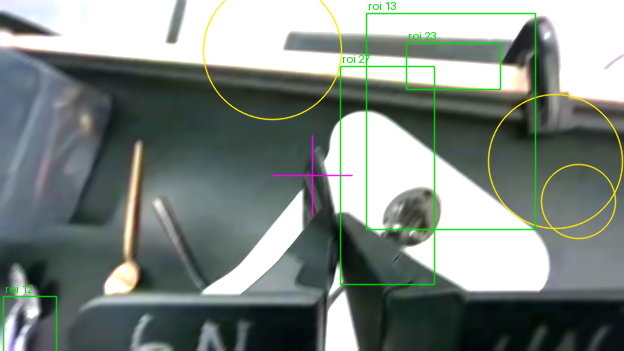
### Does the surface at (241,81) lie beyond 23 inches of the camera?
No.

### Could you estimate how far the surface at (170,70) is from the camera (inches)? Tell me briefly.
Depth: 13.7 inches.

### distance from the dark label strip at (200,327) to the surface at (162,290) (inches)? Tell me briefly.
About 14.4 inches apart.

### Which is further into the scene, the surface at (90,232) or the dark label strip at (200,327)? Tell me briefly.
The farther one is the surface at (90,232).

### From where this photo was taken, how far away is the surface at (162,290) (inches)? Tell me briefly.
13.6 inches, roughly.

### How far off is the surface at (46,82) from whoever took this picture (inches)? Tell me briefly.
It's roughly 12.4 inches from the lens.

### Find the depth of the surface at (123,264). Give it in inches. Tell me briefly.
It's 14.4 inches away.

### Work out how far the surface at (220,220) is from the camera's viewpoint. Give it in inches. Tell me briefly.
12.7 inches.

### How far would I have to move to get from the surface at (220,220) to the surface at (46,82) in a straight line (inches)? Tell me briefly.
That's roughly 8.8 inches.

